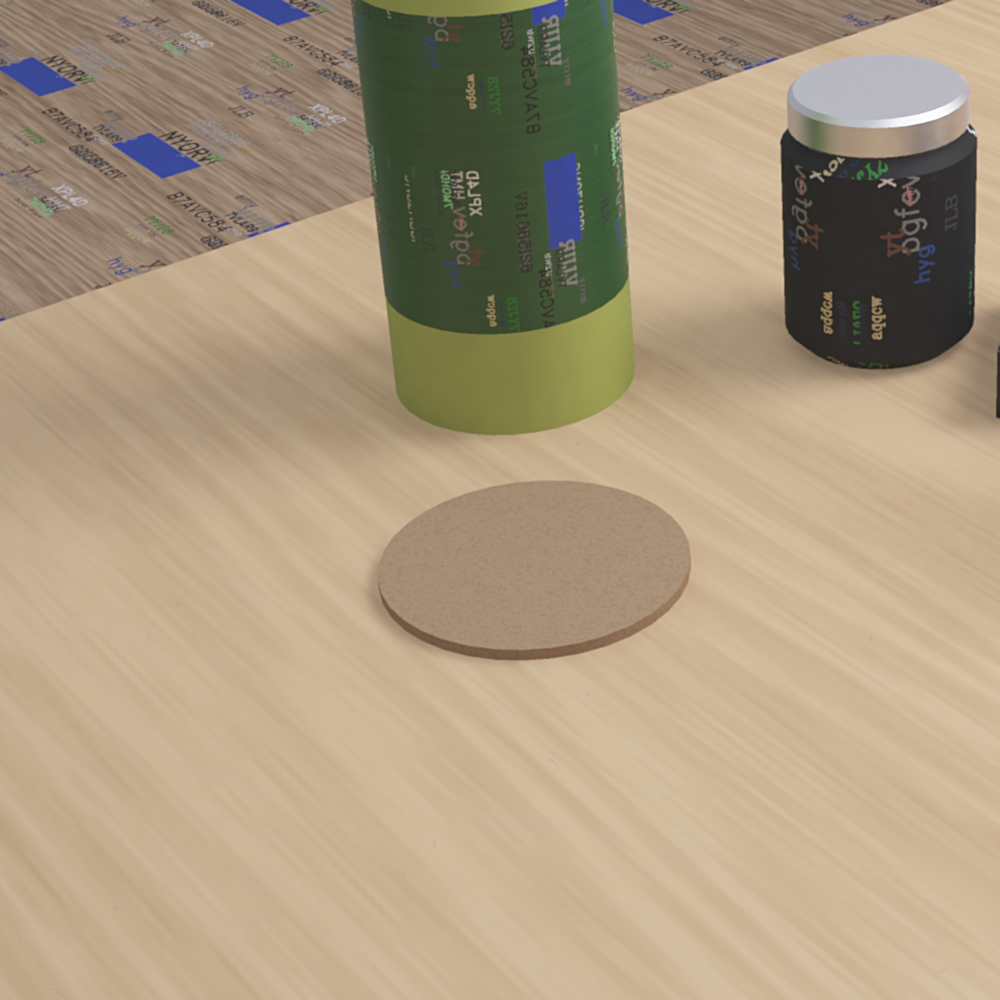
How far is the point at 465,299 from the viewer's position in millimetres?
880

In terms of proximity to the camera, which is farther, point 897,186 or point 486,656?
point 897,186

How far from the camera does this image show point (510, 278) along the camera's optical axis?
0.87 metres

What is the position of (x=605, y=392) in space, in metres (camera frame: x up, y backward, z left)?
(0.038, -0.913, -0.037)

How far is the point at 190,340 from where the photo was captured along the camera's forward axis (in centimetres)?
98.9

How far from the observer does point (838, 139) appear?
34.65 inches

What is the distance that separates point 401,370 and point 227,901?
0.27 meters

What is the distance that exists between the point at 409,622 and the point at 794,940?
0.612ft

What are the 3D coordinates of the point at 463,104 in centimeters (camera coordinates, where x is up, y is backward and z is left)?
(12.9, -84.2, 1.2)

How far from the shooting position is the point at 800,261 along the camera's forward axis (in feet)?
3.00

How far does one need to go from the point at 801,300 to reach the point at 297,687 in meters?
0.26

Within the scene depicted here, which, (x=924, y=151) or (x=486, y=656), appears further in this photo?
(x=924, y=151)

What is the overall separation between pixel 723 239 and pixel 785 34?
2.17 metres

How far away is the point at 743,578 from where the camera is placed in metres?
0.81

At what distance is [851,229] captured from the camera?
0.89m

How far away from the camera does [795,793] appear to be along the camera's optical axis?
2.358 feet

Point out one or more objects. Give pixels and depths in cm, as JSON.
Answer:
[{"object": "jar", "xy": [879, 211], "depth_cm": 88.6}]

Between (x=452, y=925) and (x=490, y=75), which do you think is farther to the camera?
(x=490, y=75)
